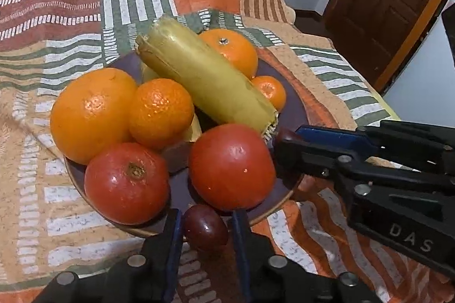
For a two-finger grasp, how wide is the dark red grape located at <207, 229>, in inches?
1.0

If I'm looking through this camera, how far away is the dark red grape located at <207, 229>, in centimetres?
11.0

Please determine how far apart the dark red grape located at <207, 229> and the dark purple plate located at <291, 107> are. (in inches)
5.1

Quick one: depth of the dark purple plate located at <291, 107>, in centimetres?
19.0

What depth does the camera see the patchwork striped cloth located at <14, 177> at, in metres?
0.140

